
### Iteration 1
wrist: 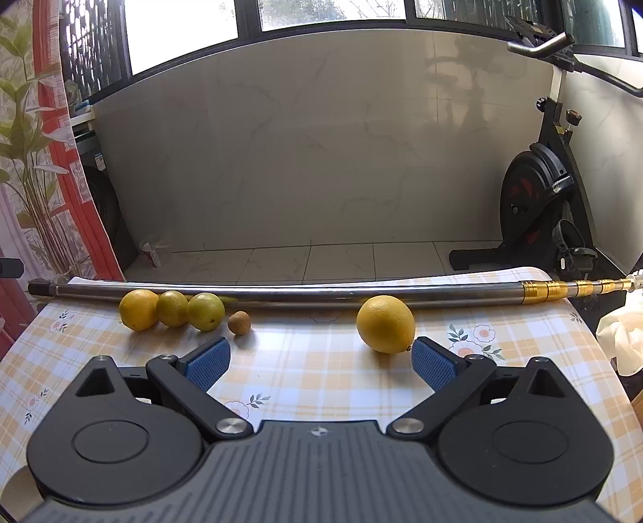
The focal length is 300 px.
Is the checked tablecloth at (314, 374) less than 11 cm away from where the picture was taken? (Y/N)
N


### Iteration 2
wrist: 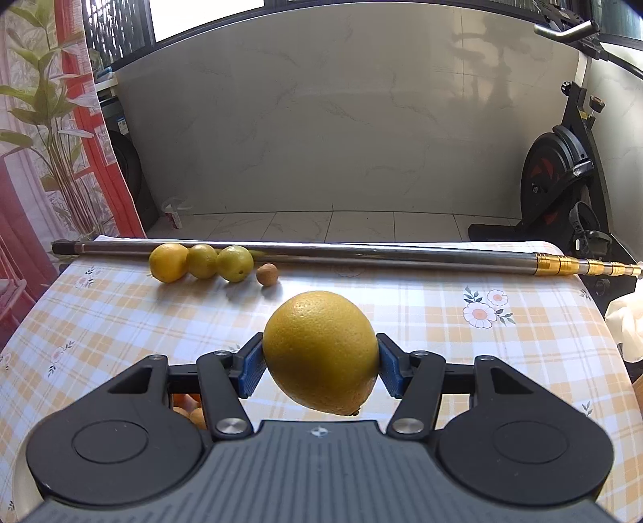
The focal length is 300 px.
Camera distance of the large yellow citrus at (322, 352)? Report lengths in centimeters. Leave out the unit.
10.6

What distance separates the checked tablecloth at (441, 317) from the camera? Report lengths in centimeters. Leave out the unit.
29.9

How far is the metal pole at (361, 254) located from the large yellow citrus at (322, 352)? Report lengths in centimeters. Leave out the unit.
27.4


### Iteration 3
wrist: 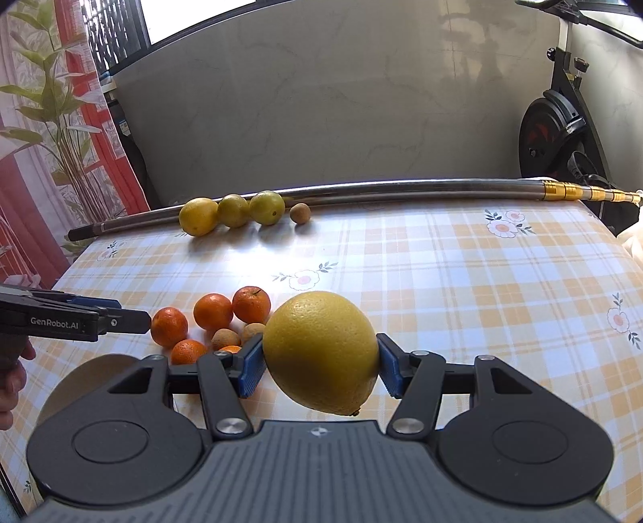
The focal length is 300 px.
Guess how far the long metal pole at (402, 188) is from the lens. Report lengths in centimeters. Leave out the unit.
38.0

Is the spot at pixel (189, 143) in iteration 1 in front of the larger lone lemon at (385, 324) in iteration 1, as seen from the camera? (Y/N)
N

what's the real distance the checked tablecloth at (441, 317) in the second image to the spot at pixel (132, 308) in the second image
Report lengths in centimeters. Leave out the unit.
39.9

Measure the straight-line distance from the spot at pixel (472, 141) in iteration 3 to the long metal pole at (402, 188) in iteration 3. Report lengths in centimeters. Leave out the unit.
110.9

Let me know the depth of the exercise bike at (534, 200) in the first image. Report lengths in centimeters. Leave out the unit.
82.6

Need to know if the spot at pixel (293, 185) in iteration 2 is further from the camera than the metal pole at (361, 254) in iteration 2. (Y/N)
Y

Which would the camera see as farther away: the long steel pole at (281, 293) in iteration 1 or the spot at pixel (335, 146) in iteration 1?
spot at pixel (335, 146) in iteration 1

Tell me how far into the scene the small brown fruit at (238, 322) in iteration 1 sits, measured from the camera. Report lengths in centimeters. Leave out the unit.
33.2

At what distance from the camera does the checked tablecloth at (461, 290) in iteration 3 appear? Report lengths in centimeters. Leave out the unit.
25.3

